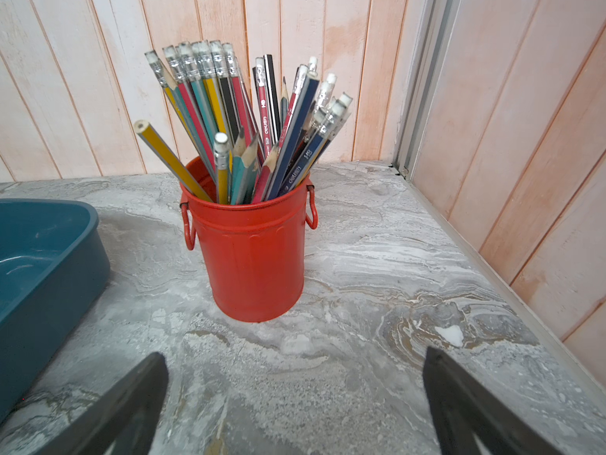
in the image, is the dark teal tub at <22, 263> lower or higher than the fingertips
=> higher
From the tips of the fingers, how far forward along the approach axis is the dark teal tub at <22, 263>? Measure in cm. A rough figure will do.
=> 17 centimetres
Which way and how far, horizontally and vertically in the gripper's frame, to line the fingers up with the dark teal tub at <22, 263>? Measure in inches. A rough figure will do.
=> left by 11 inches; down by 3 inches
